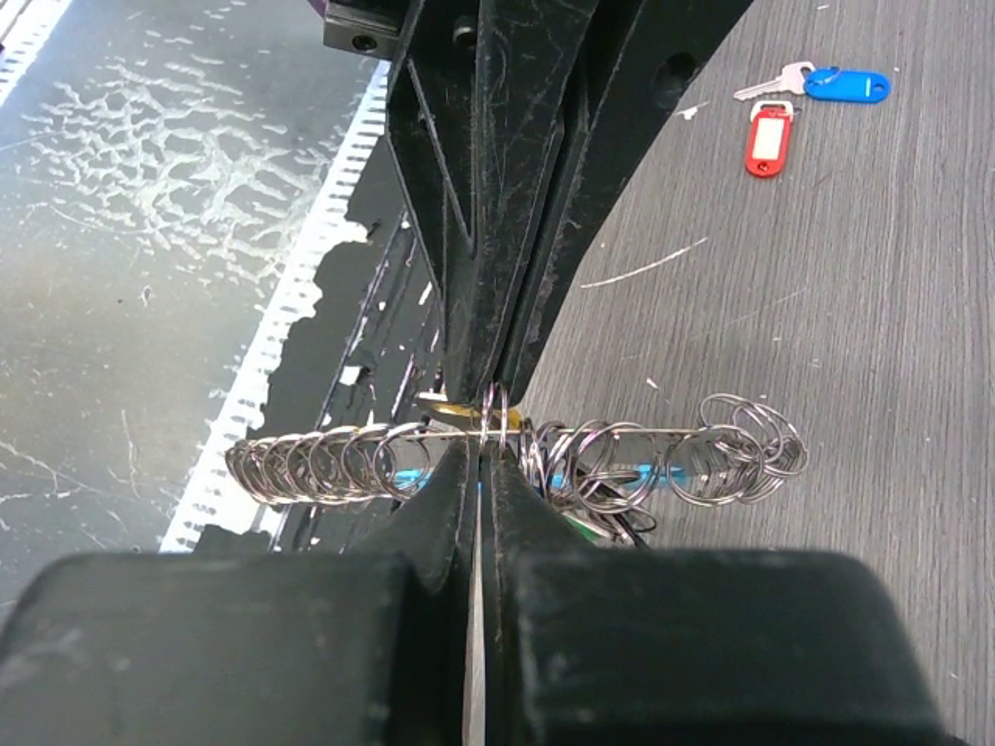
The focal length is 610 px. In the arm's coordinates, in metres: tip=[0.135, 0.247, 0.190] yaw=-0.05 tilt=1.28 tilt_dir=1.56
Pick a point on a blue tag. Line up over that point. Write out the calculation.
Blue tag: pixel (827, 84)
Where the gripper would land: (480, 453)
Error right in the image ≈ 0.195 m
Error up in the image ≈ 0.278 m
Image right, in the arm's axes = (cos(yaw), sin(yaw)) = (cos(-0.05), sin(-0.05)) = (0.999, -0.050)
Image up, in the arm's axes = (-sin(yaw), cos(yaw)) = (0.050, 0.999)
Move = error right · image right + error up · image up = 0.195 · (0.999, -0.050) + 0.278 · (0.050, 0.999) = (0.209, 0.268) m
Target = tip + move = (0.135, 0.247) + (0.209, 0.268) = (0.344, 0.515) m
Distance to move = √(0.209² + 0.268²) = 0.340 m
Lined up to begin with (within 0.02 m)? 0.340 ≥ 0.02, so no
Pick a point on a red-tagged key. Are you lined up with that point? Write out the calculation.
Red-tagged key: pixel (771, 117)
Where the gripper would land: (480, 453)
Error right in the image ≈ 0.158 m
Error up in the image ≈ 0.256 m
Image right, in the arm's axes = (cos(yaw), sin(yaw)) = (cos(-0.05), sin(-0.05)) = (0.999, -0.050)
Image up, in the arm's axes = (-sin(yaw), cos(yaw)) = (0.050, 0.999)
Move = error right · image right + error up · image up = 0.158 · (0.999, -0.050) + 0.256 · (0.050, 0.999) = (0.171, 0.248) m
Target = tip + move = (0.135, 0.247) + (0.171, 0.248) = (0.306, 0.495) m
Distance to move = √(0.171² + 0.248²) = 0.301 m
Lined up (within 0.02 m)? 0.301 ≥ 0.02, so no
